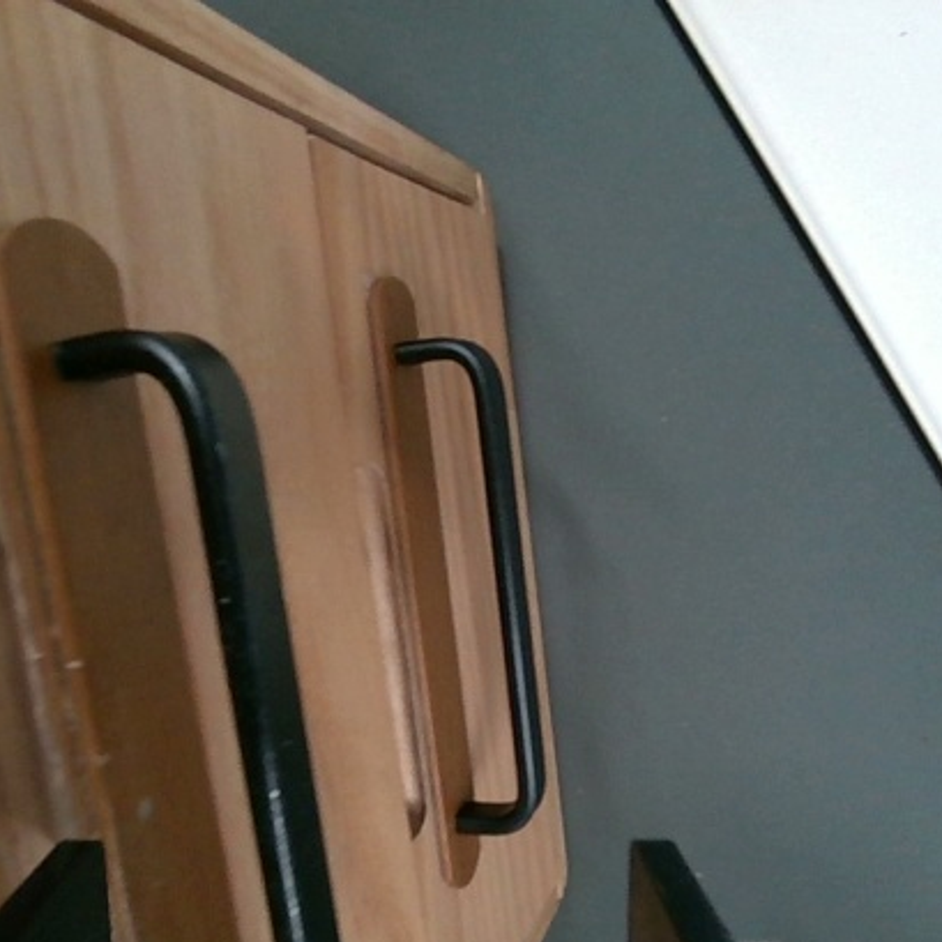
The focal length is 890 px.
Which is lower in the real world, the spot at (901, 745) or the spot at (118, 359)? The spot at (901, 745).
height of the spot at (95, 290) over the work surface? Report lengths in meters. 0.273 m.
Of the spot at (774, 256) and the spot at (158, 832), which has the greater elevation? The spot at (158, 832).
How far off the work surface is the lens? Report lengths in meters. 0.405 m.
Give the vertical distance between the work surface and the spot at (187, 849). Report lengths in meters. 0.281 m.
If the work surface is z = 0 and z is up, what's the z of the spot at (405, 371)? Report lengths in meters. 0.128 m.
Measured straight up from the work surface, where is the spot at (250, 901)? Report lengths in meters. 0.265 m.
